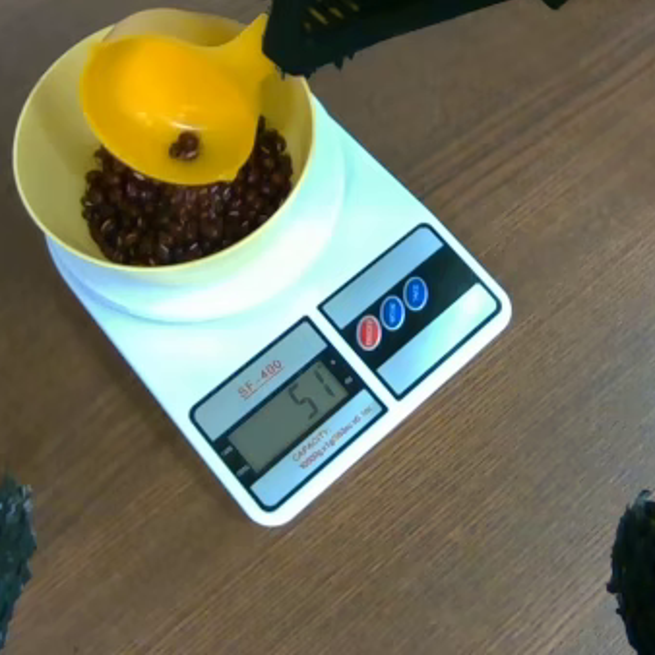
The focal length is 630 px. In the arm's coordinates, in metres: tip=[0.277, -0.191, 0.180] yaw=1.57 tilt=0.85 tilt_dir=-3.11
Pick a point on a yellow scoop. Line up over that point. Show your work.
Yellow scoop: at (169, 86)
Going straight down, the gripper lands at: (344, 553)
Gap right in the picture: about -0.062 m
Gap up in the picture: about 0.156 m
Picture right, in the arm's axes = (cos(yaw), sin(yaw)) = (cos(1.57), sin(1.57)) = (0.001, 1.000)
Picture up, in the arm's axes = (-sin(yaw), cos(yaw)) = (-1.000, 0.001)
Move = gap right * picture right + gap up * picture up = -0.062 * (0.001, 1.000) + 0.156 * (-1.000, 0.001) = (-0.156, -0.062) m
Target = tip + move = (0.277, -0.191) + (-0.156, -0.062) = (0.121, -0.253) m
Distance to move = sqrt((-0.156)^2 + (-0.062)^2) = 0.168 m
Lined up before moving (within 0.02 m)? 0.168 >= 0.02, so no
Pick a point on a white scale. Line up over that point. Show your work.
White scale: at (285, 357)
Going straight down, the gripper lands at: (344, 553)
Gap right in the picture: about -0.026 m
Gap up in the picture: about 0.080 m
Picture right, in the arm's axes = (cos(yaw), sin(yaw)) = (cos(1.57), sin(1.57)) = (0.001, 1.000)
Picture up, in the arm's axes = (-sin(yaw), cos(yaw)) = (-1.000, 0.001)
Move = gap right * picture right + gap up * picture up = -0.026 * (0.001, 1.000) + 0.080 * (-1.000, 0.001) = (-0.080, -0.026) m
Target = tip + move = (0.277, -0.191) + (-0.080, -0.026) = (0.197, -0.217) m
Distance to move = sqrt((-0.080)^2 + (-0.026)^2) = 0.084 m
Lined up before moving (within 0.02 m)? 0.084 >= 0.02, so no
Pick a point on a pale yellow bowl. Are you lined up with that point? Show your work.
Pale yellow bowl: at (53, 142)
Going straight down, the gripper lands at: (344, 553)
Gap right in the picture: about -0.121 m
Gap up in the picture: about 0.158 m
Picture right, in the arm's axes = (cos(yaw), sin(yaw)) = (cos(1.57), sin(1.57)) = (0.001, 1.000)
Picture up, in the arm's axes = (-sin(yaw), cos(yaw)) = (-1.000, 0.001)
Move = gap right * picture right + gap up * picture up = -0.121 * (0.001, 1.000) + 0.158 * (-1.000, 0.001) = (-0.158, -0.121) m
Target = tip + move = (0.277, -0.191) + (-0.158, -0.121) = (0.119, -0.312) m
Distance to move = sqrt((-0.158)^2 + (-0.121)^2) = 0.199 m
Lined up (within 0.02 m)? 0.199 >= 0.02, so no
